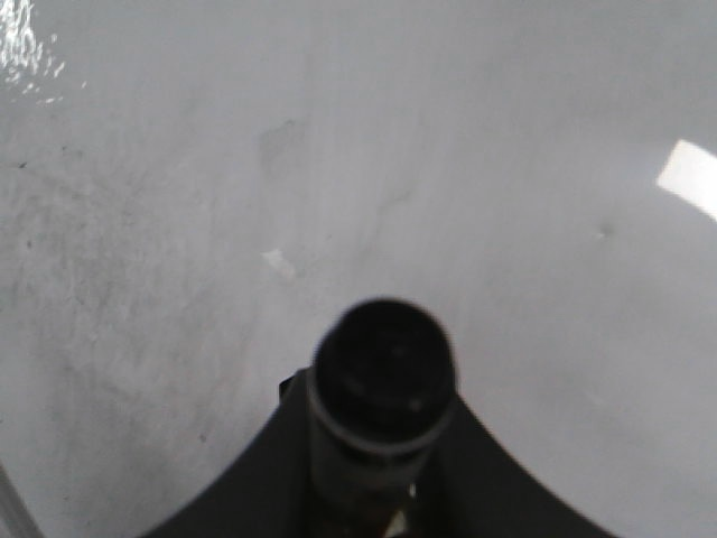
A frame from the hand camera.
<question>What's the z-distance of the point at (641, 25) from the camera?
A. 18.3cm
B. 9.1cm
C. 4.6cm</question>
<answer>A</answer>
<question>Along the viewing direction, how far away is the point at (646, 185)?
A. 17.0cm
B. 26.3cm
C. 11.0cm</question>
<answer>A</answer>
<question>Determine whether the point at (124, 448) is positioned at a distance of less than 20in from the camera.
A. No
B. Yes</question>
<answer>B</answer>
